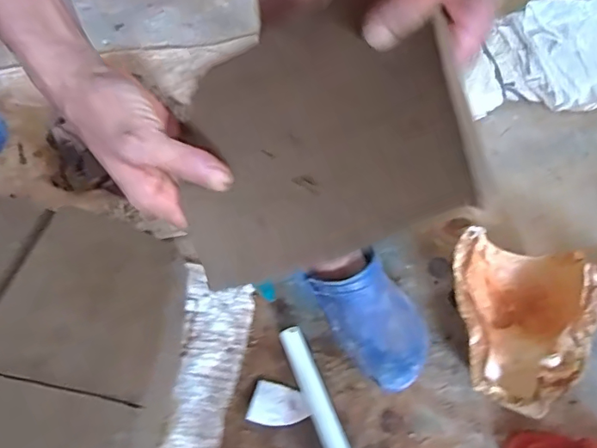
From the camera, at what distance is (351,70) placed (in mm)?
323

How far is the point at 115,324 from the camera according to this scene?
1.642ft

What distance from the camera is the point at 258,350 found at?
65.3 centimetres

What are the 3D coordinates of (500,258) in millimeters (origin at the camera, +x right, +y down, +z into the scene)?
(292, 51, 689)

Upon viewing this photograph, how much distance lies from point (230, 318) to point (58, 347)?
23.7cm

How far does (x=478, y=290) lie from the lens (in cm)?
68.5

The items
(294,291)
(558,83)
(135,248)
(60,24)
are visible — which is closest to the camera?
(60,24)

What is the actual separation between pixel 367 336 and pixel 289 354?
4.23 inches

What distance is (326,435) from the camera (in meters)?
0.572

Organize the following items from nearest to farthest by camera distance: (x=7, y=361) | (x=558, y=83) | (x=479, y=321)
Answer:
(x=7, y=361)
(x=479, y=321)
(x=558, y=83)

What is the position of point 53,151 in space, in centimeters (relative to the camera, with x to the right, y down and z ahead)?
(-40.2, -11.6, 84.0)

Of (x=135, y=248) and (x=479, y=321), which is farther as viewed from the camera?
(x=479, y=321)

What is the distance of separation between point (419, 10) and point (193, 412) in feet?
1.717

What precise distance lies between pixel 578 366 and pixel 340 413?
0.980 ft

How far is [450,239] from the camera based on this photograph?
763 millimetres

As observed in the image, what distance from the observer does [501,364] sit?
599 millimetres

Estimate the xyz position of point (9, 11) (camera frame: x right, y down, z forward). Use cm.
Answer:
(-17.1, -12.5, 30.9)

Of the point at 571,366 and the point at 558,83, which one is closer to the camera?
the point at 571,366

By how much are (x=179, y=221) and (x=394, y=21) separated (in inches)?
7.85

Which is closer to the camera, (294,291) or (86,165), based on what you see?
(294,291)

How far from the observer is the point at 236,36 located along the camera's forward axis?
1.003 m

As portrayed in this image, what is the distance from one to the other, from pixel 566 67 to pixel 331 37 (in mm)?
757

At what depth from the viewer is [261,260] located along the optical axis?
1.111 feet
